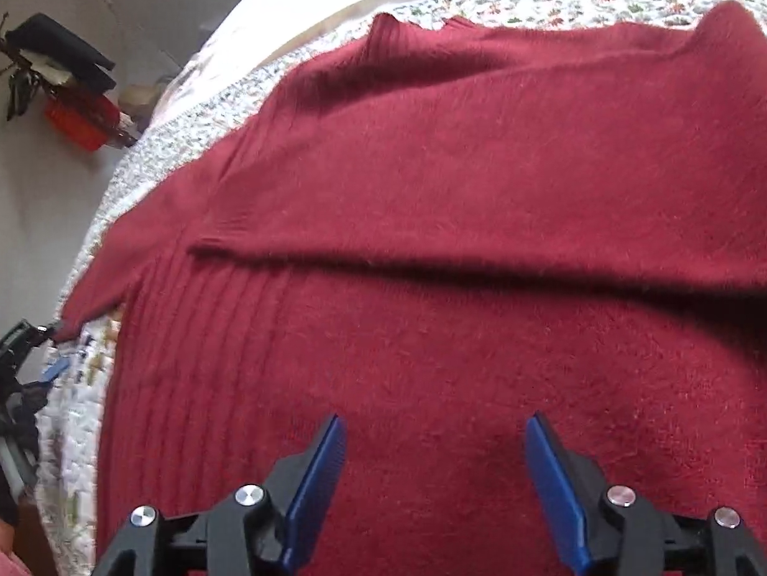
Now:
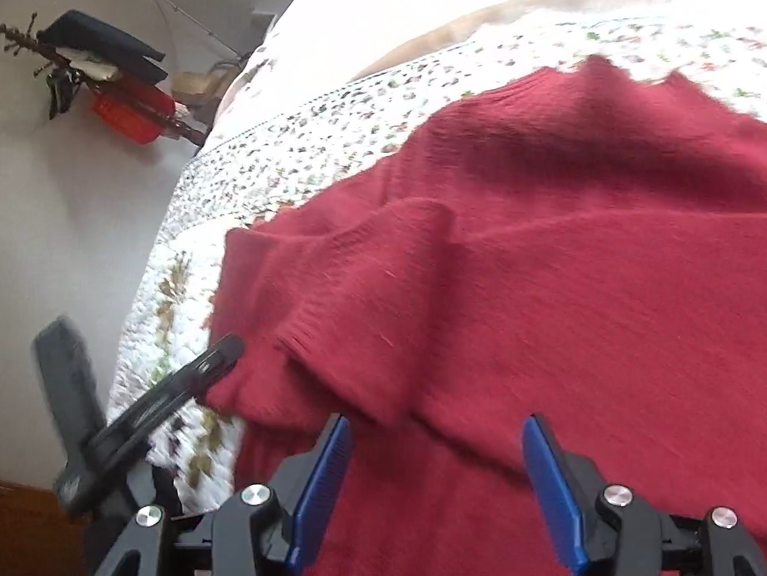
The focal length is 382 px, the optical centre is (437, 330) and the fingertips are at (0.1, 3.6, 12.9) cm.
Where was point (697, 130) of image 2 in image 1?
[446, 43]
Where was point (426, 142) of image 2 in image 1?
[274, 95]
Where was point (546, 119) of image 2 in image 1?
[341, 60]
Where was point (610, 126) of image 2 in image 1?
[378, 54]
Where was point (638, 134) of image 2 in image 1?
[397, 53]
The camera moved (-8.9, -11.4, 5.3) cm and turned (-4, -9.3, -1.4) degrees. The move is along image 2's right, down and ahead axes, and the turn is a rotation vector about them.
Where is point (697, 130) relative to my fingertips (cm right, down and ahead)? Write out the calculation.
Match in image 1: (446, 43)
Lens distortion: too large to triangulate
Estimated depth ≈ 14.2 cm
Right of the camera ≈ 13.3 cm
Down from the camera ≈ -10.2 cm
From the fingertips = (right, down, depth) − fingertips = (13.3, -10.2, 14.2) − (0.1, 3.6, 12.9) = (13.2, -13.8, 1.3) cm
Between the fingers? no
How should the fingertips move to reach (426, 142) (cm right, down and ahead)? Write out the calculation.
Match in image 1: (274, 95)
Lens distortion: too large to triangulate
Estimated depth ≈ 22.7 cm
Right of the camera ≈ -0.7 cm
Down from the camera ≈ -12.2 cm
From the fingertips = (right, down, depth) − fingertips = (-0.7, -12.2, 22.7) − (0.1, 3.6, 12.9) = (-0.8, -15.8, 9.8) cm
Between the fingers? no
